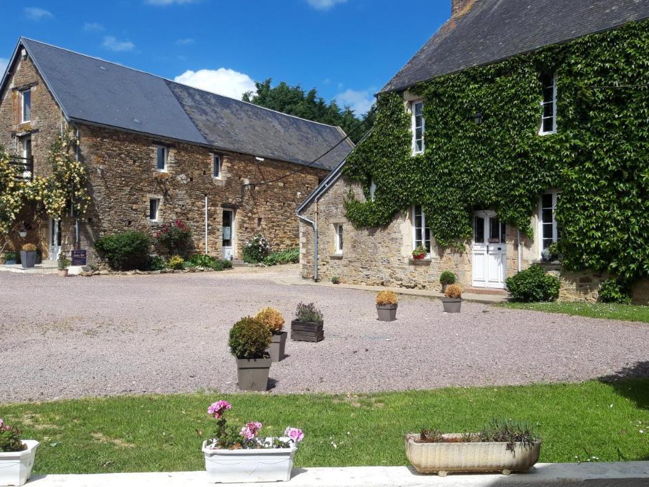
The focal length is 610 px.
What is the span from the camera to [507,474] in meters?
3.13

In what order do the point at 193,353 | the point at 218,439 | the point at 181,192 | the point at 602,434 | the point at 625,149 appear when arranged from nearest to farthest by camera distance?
the point at 218,439
the point at 602,434
the point at 193,353
the point at 625,149
the point at 181,192

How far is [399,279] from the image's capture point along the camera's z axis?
19283 mm

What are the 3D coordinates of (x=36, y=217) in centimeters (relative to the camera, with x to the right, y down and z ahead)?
(-1178, -107, 2510)

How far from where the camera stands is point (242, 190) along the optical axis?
30.2m

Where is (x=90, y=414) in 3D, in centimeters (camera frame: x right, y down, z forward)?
(-230, 169, 601)

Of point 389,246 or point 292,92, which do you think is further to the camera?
point 292,92

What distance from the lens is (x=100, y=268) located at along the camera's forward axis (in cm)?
2384

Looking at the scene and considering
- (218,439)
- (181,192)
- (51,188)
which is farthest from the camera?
(181,192)

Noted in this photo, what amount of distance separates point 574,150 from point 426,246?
555cm

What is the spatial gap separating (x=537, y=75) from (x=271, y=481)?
15.0m

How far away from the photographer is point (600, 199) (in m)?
14.2

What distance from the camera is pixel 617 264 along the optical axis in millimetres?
14092

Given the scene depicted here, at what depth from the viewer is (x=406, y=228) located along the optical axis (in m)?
19.2

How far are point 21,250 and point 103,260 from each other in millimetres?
3567

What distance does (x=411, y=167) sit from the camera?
18.6 m

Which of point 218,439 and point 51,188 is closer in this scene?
point 218,439

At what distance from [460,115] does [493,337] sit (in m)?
8.75

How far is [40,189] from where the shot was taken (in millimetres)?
23107

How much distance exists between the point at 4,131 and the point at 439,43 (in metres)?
19.1

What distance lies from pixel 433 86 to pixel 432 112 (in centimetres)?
76

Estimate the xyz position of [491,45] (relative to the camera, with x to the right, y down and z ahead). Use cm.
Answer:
(486, -573, 1758)

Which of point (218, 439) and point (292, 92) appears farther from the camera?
point (292, 92)
